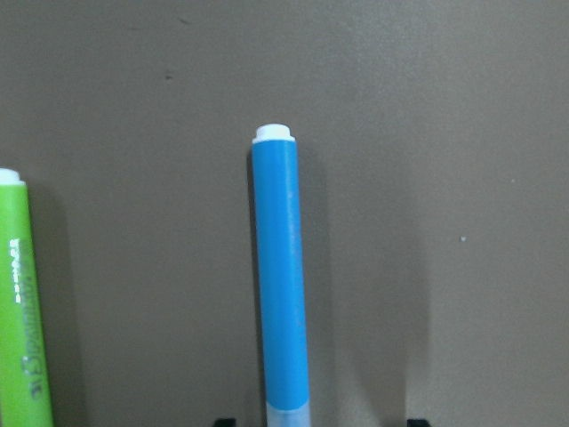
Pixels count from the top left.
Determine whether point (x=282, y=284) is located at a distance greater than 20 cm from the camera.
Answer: nope
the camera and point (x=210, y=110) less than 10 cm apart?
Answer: nope
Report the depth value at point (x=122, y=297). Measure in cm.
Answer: 15.1 cm
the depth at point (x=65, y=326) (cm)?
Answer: 15.0 cm
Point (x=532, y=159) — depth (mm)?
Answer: 157 mm
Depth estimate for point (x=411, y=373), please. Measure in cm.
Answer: 15.6 cm
